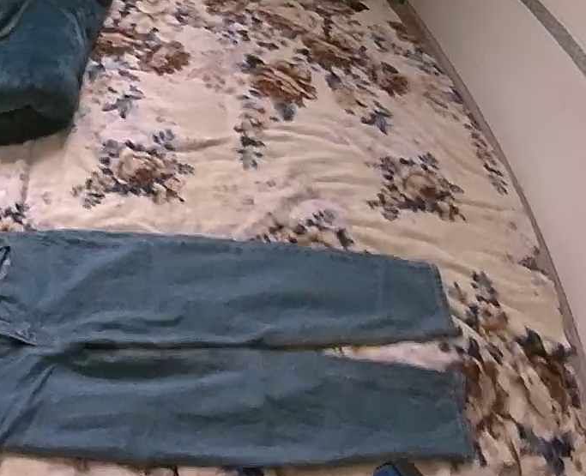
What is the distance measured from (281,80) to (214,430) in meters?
0.880

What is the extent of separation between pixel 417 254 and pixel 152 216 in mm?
525

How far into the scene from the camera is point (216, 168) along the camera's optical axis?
1.067 meters

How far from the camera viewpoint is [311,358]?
0.838 metres

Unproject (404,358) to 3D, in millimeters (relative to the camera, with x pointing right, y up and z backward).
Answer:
(199, -199, -881)

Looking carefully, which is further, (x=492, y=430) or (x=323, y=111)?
(x=323, y=111)

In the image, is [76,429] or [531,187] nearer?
[76,429]

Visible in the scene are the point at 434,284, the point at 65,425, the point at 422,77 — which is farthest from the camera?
the point at 422,77

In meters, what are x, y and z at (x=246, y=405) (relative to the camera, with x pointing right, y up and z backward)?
(-0.064, -0.251, -0.761)

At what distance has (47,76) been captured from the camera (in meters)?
0.993

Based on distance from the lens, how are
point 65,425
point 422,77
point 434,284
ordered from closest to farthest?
point 65,425
point 434,284
point 422,77

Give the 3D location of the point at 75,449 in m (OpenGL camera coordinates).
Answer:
(-0.302, -0.305, -0.658)

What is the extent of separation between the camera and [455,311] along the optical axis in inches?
38.18

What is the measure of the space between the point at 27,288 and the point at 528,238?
1.063 m

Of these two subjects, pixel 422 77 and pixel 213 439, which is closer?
pixel 213 439

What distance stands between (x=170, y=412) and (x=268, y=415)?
150 millimetres

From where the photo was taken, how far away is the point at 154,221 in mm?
954

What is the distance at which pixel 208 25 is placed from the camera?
1385 millimetres

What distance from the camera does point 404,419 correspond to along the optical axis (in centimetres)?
80.9

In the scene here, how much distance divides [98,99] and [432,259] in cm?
82.0

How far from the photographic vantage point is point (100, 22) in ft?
4.272

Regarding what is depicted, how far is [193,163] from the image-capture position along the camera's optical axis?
3.502ft

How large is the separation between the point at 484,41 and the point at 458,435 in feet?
3.725
